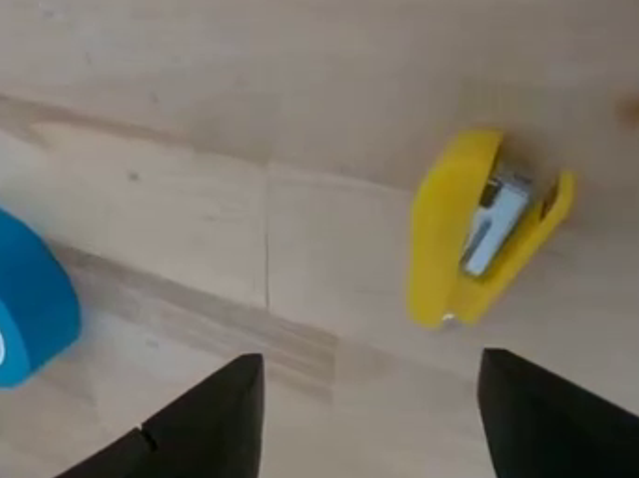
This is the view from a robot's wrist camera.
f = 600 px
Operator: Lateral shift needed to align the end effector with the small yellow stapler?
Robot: 0.9 inches right
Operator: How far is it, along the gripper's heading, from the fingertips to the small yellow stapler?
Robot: about 0.5 inches
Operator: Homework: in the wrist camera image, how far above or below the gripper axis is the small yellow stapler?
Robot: 1.0 inches up
